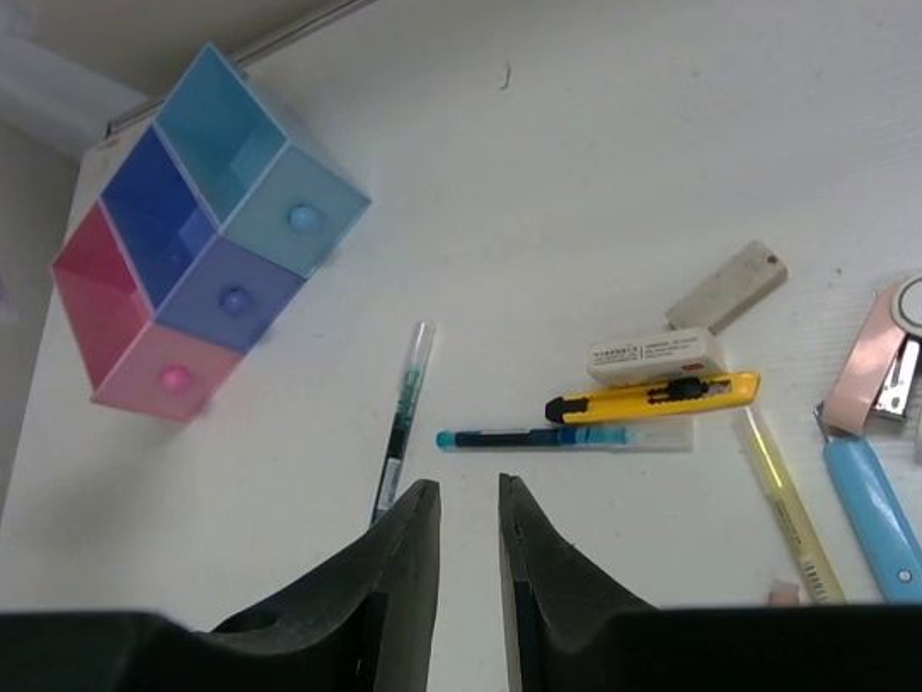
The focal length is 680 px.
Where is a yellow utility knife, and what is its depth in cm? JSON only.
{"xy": [687, 396], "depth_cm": 30.4}
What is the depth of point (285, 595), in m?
0.084
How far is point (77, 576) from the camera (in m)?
0.544
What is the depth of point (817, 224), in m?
0.304
